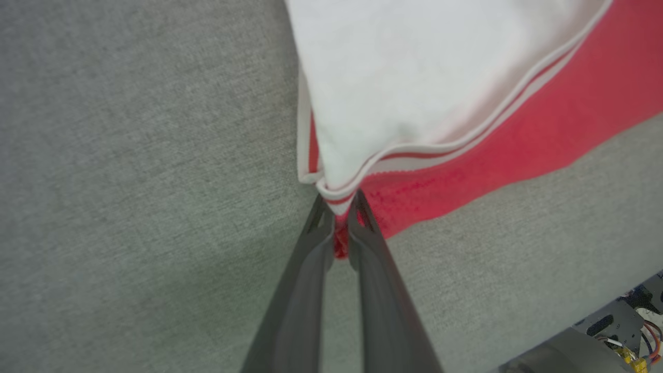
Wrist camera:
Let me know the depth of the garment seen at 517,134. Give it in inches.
4.2

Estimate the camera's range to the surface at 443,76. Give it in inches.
3.9

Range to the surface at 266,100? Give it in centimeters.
9.4

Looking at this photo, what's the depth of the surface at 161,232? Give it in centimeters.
9.7

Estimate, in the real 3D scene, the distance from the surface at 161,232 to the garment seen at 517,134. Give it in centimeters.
15.3

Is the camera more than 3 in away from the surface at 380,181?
yep

